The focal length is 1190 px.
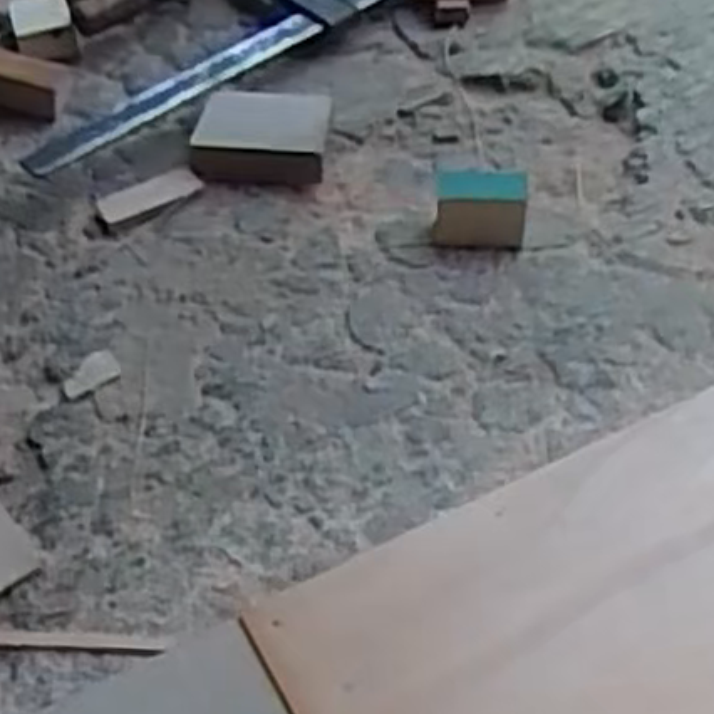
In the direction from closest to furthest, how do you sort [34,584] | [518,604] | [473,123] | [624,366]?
[518,604] → [34,584] → [624,366] → [473,123]

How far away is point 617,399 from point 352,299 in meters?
0.190

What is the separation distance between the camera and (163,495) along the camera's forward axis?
0.697 metres

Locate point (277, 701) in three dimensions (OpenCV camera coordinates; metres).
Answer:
(-0.034, 0.146, 0.494)

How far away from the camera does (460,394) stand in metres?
0.736

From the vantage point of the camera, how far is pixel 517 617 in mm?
512

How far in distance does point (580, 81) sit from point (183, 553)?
513 millimetres

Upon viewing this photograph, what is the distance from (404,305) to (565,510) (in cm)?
27.4

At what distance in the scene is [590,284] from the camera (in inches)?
31.41

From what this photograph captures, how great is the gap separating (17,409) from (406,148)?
359 mm

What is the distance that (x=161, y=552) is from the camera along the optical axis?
66.5 centimetres

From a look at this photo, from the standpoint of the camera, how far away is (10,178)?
0.906 metres

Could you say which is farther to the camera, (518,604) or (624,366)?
(624,366)

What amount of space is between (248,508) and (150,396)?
0.112 meters

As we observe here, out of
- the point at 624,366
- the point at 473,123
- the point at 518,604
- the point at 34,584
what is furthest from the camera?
the point at 473,123

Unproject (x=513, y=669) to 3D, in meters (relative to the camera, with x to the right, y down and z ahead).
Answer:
(0.067, 0.133, 0.497)

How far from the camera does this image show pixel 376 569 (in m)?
0.531

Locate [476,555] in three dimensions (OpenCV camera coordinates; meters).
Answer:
(0.054, 0.090, 0.532)

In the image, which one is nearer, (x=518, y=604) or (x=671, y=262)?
(x=518, y=604)

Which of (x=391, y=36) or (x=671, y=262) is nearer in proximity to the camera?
(x=671, y=262)

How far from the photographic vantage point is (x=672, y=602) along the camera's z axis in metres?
0.514

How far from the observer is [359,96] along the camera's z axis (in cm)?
94.6

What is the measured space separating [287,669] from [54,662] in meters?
0.179
